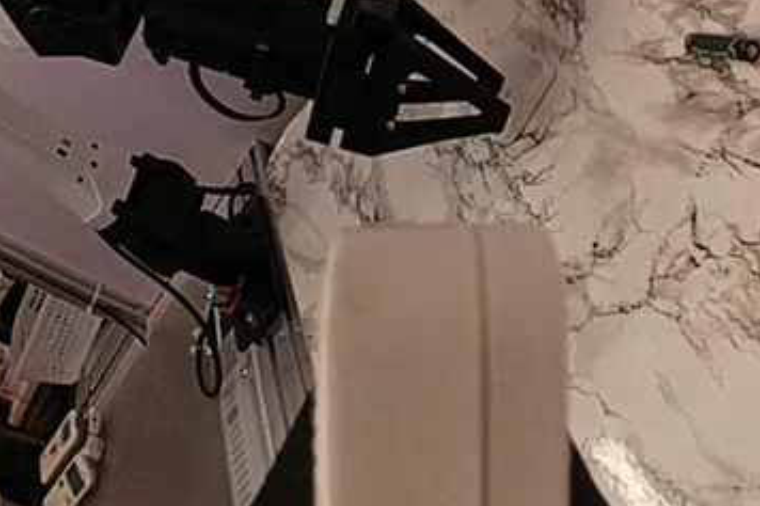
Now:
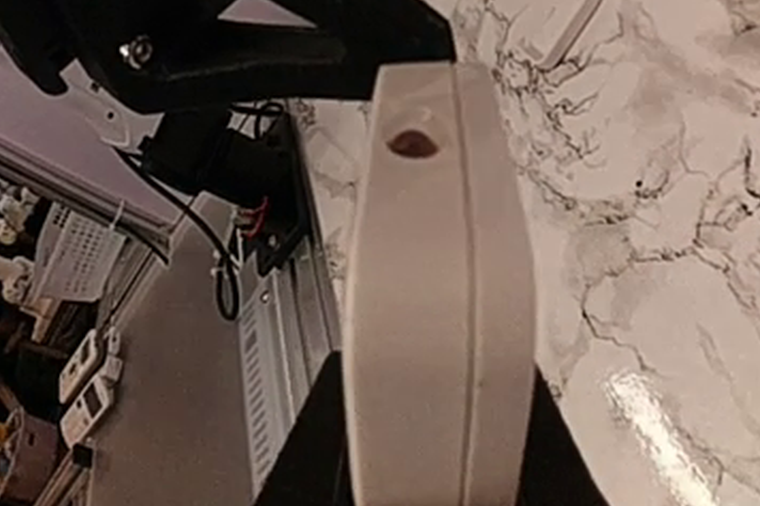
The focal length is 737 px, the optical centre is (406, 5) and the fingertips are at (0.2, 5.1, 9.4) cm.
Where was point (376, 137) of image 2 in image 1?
[346, 213]
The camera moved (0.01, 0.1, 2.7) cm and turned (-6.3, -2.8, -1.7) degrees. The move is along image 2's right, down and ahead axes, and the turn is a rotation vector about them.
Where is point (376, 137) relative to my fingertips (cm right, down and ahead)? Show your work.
In image 1: (346, 213)
Lens distortion: too large to triangulate
Estimated depth ~ 7.8 cm
Right of the camera = (x - centre x) * depth / focal length = (376 - 406) * 7.8 / 737 = -0.3 cm
Down from the camera = (y - centre y) * depth / focal length = (137 - 5) * 7.8 / 737 = 1.4 cm
From the fingertips = (right, down, depth) - fingertips = (-0.3, 1.4, 7.8) - (0.2, 5.1, 9.4) = (-0.5, -3.7, -1.6) cm
If I closed now, would that point be between the fingertips? no
